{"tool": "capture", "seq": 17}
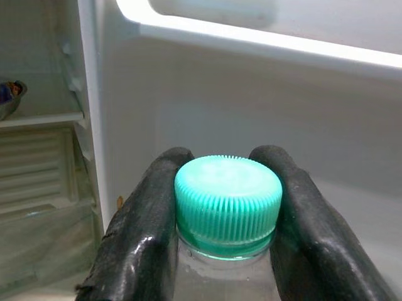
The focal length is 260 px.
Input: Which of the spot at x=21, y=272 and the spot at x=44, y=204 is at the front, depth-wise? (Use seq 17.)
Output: the spot at x=44, y=204
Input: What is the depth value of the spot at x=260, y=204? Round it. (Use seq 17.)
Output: 0.06 metres
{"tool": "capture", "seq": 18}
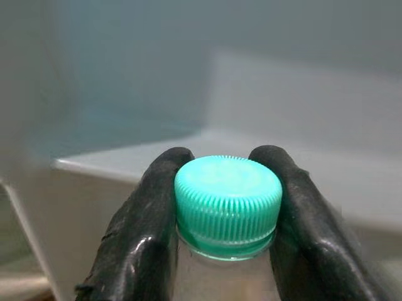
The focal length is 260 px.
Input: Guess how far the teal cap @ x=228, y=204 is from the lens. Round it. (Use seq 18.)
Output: 0.06 metres
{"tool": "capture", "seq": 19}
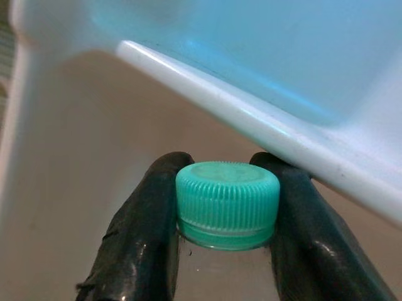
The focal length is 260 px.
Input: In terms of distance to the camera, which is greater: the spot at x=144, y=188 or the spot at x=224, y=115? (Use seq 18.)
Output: the spot at x=224, y=115
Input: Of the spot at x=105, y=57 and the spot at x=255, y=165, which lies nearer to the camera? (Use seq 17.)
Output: the spot at x=255, y=165
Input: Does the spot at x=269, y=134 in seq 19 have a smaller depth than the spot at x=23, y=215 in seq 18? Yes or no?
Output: yes
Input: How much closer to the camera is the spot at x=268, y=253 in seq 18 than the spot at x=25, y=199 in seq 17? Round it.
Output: 0.38 metres
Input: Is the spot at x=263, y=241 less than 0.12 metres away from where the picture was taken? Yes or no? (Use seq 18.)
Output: yes
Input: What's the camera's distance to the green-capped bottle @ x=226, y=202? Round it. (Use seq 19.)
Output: 0.06 metres
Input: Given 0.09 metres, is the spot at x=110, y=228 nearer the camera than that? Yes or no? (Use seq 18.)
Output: yes
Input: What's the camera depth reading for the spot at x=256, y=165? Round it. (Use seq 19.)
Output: 0.08 metres
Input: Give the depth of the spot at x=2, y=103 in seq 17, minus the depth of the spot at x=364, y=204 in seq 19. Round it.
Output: 0.28 metres
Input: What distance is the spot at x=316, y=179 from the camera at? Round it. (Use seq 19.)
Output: 0.07 metres
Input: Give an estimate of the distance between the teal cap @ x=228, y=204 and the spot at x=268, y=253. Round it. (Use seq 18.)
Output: 0.02 metres
